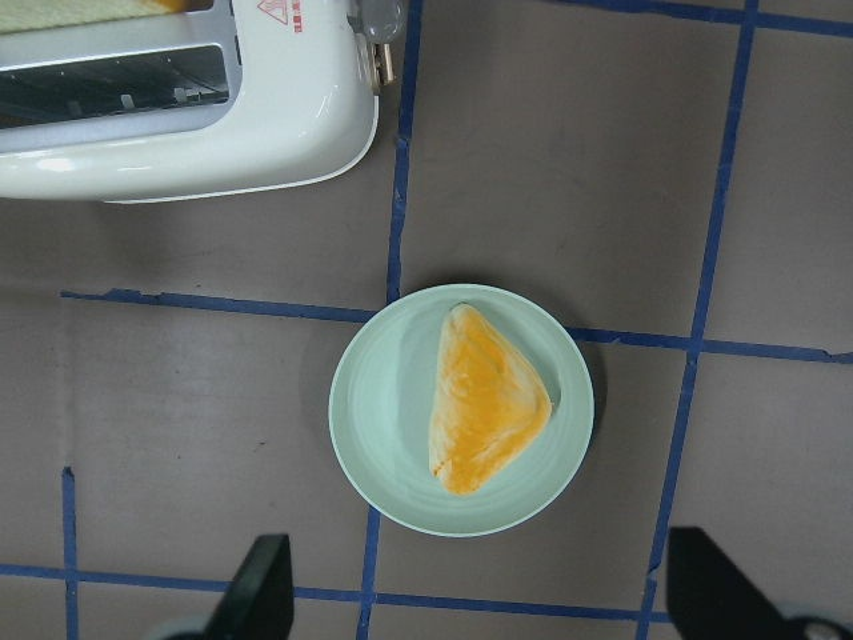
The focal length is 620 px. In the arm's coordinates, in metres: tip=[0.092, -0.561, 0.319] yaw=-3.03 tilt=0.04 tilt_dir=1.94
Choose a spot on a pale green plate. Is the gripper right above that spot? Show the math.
Pale green plate: at (385, 454)
Where the gripper would land: (443, 348)
Offset right in the image ≈ -0.046 m
Offset up in the image ≈ -0.089 m
Image right, in the arm's axes = (cos(yaw), sin(yaw)) = (cos(-3.03), sin(-3.03)) = (-0.994, -0.111)
Image up, in the arm's axes = (-sin(yaw), cos(yaw)) = (0.111, -0.994)
Move = offset right * image right + offset up * image up = -0.046 * (-0.994, -0.111) + (-0.089) * (0.111, -0.994) = (0.036, 0.094) m
Target = tip + move = (0.092, -0.561) + (0.036, 0.094) = (0.128, -0.467) m
Length of the move = sqrt(0.036^2 + 0.094^2) = 0.101 m
Lined up (within 0.02 m)? 0.101 >= 0.02, so no
